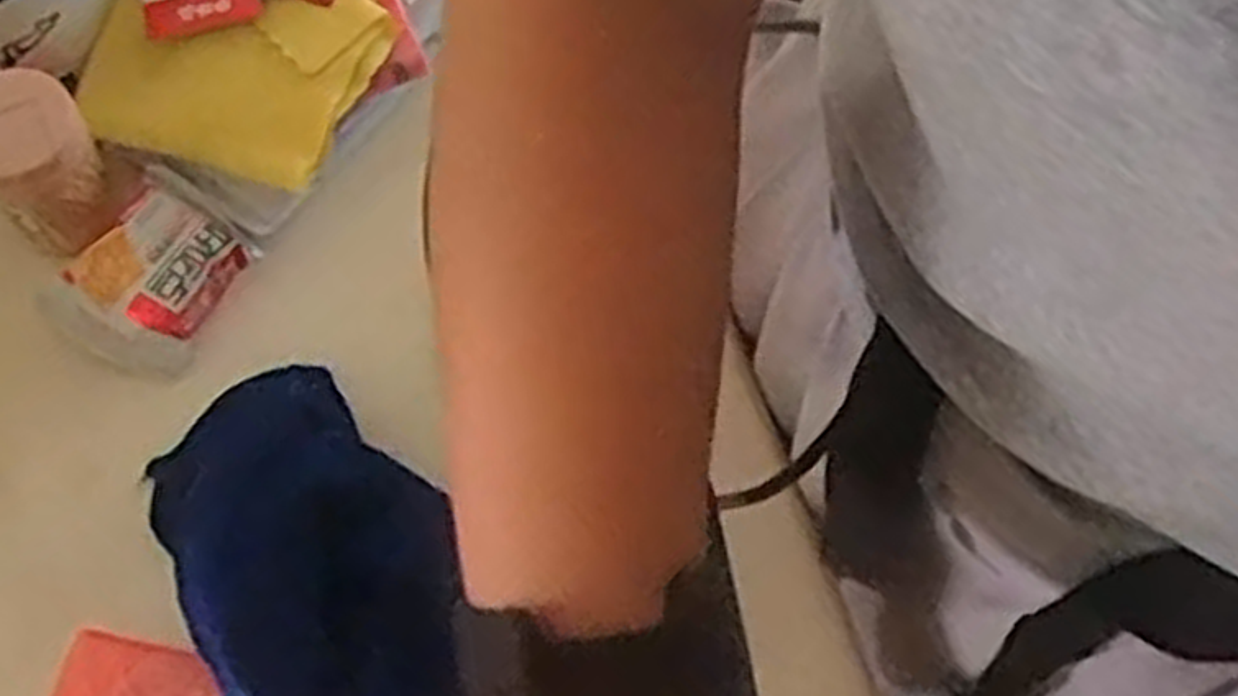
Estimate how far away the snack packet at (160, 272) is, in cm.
55.4
